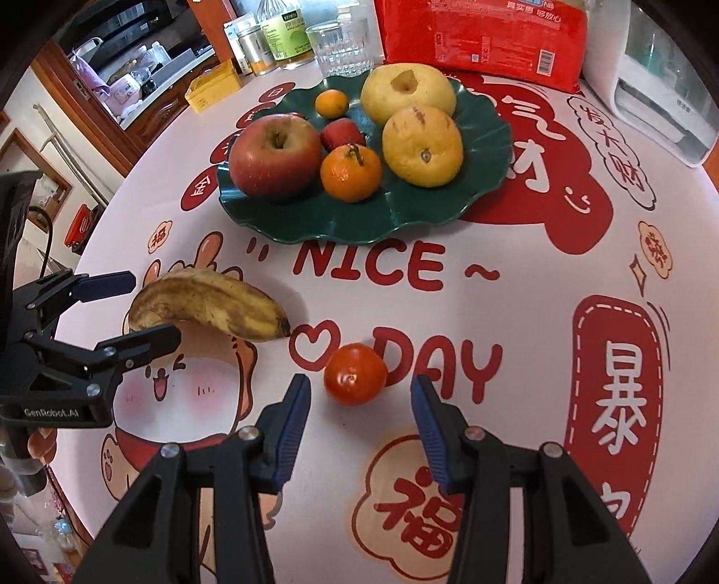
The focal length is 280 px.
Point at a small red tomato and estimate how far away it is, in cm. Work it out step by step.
Pixel: (355, 373)
Edges: (333, 396), (376, 353)
Size in the image = √((376 − 333)² + (396 − 353)²) = 61 px
Actual size ≈ 2.8 cm
Distance = focal length × actual size / size in the image = 280 × 2.8 / 61 = 12.9 cm
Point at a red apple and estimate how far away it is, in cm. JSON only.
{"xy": [275, 157], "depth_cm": 14.3}
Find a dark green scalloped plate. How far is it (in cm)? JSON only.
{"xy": [308, 215], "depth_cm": 17.0}
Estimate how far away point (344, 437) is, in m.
0.130
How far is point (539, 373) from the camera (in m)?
0.122
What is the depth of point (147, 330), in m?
0.114
